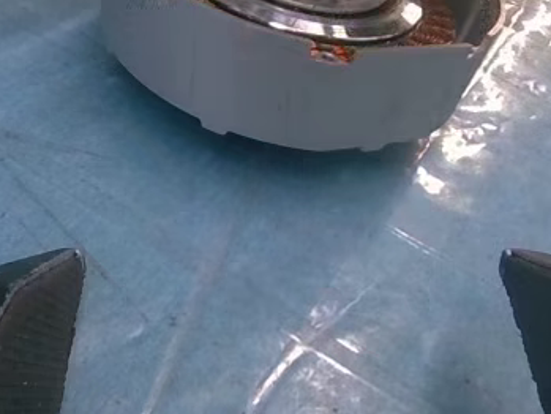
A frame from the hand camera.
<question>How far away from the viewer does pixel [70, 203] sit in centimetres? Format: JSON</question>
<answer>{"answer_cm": 12.1}</answer>
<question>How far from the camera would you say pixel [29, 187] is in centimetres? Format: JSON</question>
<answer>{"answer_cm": 12.1}</answer>
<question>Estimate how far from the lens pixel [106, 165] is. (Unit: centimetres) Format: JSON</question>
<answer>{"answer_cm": 13.0}</answer>
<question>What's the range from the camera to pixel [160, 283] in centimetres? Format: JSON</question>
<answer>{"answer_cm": 11.3}</answer>
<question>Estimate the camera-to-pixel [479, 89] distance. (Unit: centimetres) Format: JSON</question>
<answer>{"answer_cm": 18.8}</answer>
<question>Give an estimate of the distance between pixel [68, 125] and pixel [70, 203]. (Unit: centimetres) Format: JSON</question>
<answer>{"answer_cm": 2.3}</answer>
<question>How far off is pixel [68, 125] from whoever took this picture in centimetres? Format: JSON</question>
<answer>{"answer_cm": 13.6}</answer>
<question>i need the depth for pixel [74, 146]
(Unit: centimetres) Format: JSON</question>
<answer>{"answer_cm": 13.2}</answer>
